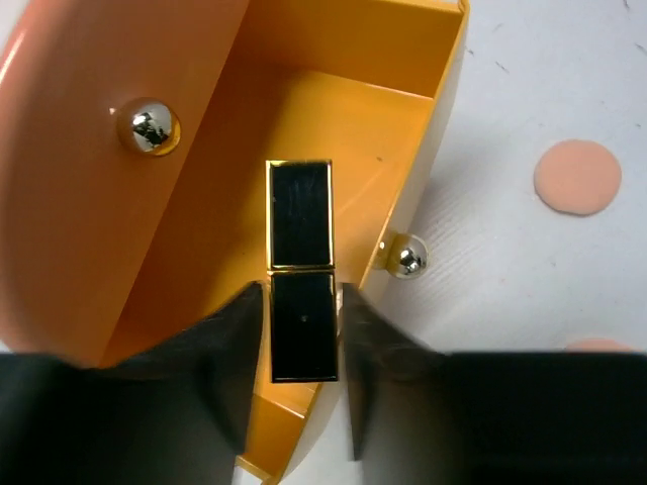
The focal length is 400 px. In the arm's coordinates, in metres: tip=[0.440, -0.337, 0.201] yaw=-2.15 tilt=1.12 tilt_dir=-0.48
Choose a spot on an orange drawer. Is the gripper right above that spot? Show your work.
Orange drawer: pixel (374, 131)
Going straight down, the gripper lands at: (301, 290)
Gap right in the image ≈ 0.025 m
Gap up in the image ≈ 0.108 m
Image right, in the arm's axes = (cos(yaw), sin(yaw)) = (cos(-2.15), sin(-2.15)) = (-0.547, -0.837)
Image up, in the arm's axes = (-sin(yaw), cos(yaw)) = (0.837, -0.547)
Move = gap right × image right + gap up × image up = 0.025 × (-0.547, -0.837) + 0.108 × (0.837, -0.547) = (0.077, -0.080) m
New position = tip + move = (0.440, -0.337) + (0.077, -0.080) = (0.517, -0.417) m
Distance to move = √(0.077² + (-0.080)²) = 0.111 m
Lined up (within 0.02 m)? 0.111 ≥ 0.02, so no
